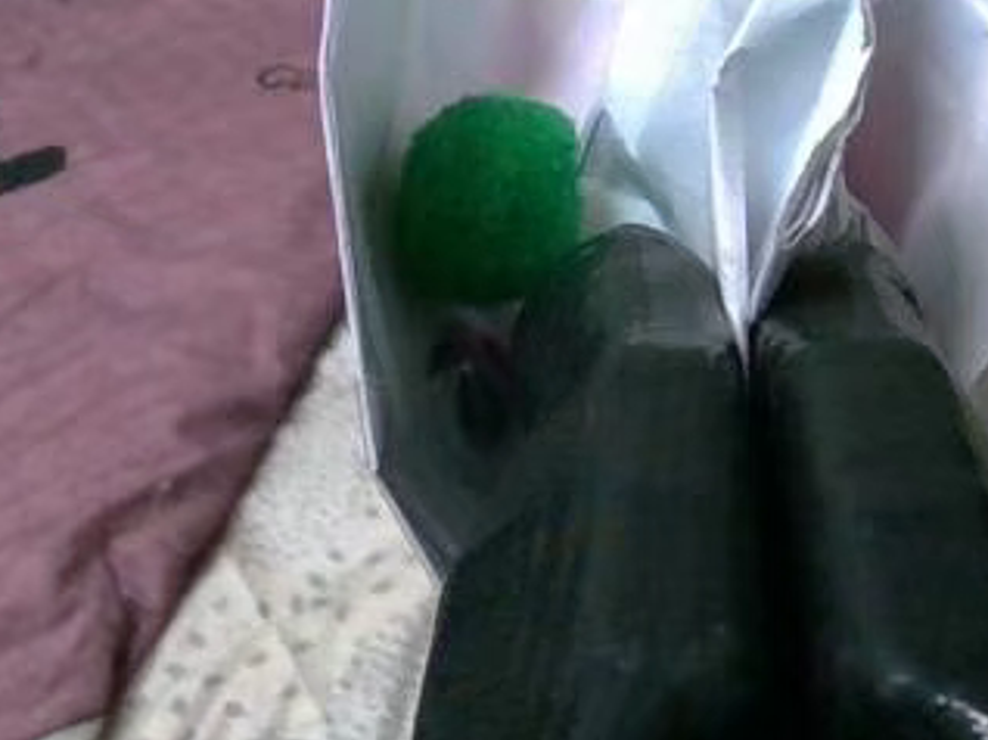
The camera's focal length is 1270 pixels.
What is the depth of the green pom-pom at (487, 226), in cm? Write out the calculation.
True span ≈ 1.6 cm
Edges: (487, 97), (487, 303)
Apparent span = 303 − 97 = 206 px
Distance = focal length × true span ÷ apparent span = 1270 × 1.6 ÷ 206 = 9.9 cm
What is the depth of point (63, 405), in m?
0.58
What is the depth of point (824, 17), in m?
0.09
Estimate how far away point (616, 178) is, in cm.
10.6
